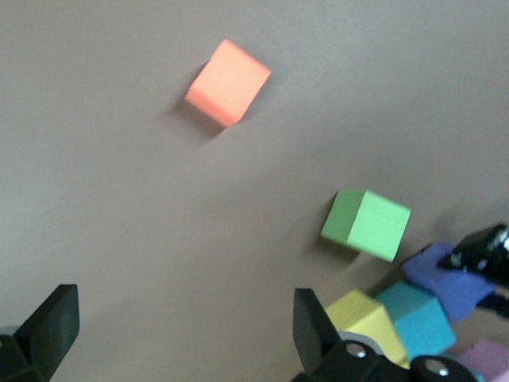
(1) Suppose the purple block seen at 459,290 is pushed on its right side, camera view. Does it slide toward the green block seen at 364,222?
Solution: Yes
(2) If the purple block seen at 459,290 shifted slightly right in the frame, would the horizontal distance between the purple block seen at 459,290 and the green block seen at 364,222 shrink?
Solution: No
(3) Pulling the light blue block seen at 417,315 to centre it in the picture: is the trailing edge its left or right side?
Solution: Right
